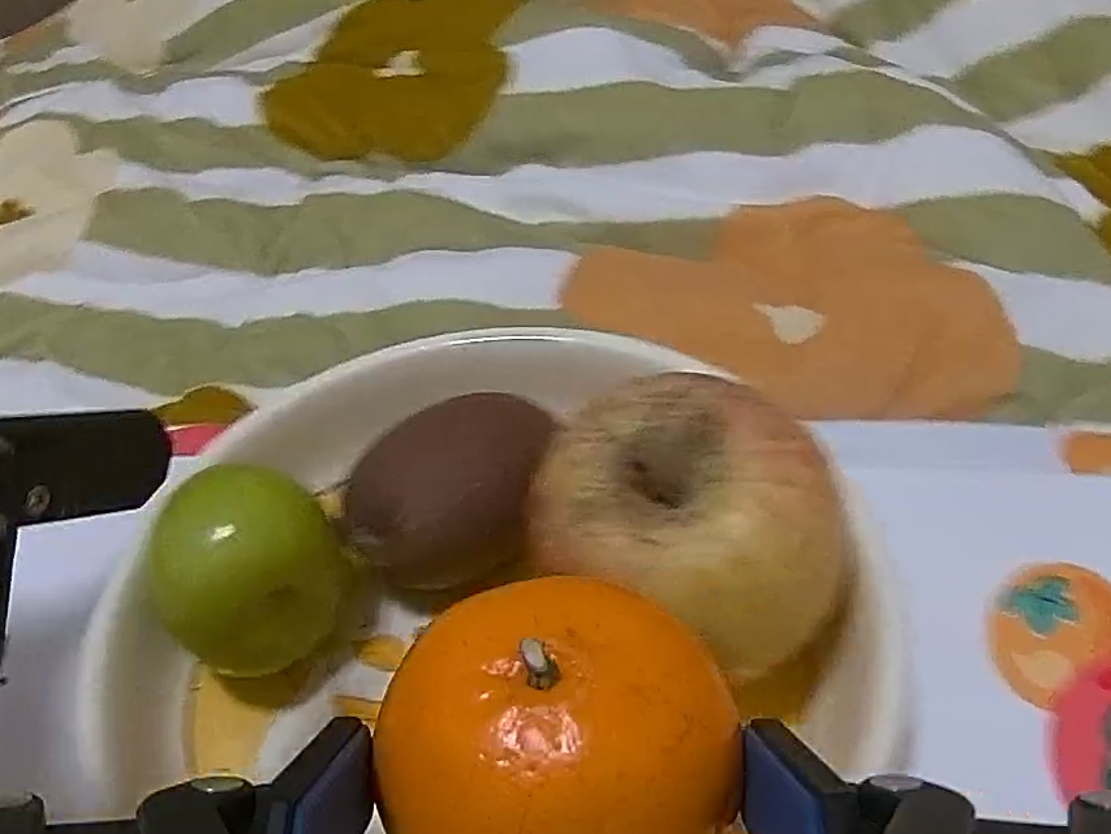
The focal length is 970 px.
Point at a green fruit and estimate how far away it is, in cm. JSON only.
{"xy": [246, 560], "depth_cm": 22.0}
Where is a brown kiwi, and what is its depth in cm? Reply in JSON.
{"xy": [435, 502], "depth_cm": 24.1}
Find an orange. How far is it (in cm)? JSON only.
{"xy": [558, 738], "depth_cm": 12.1}
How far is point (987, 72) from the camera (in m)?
0.756
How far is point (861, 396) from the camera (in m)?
0.535
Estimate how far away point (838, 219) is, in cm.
62.0
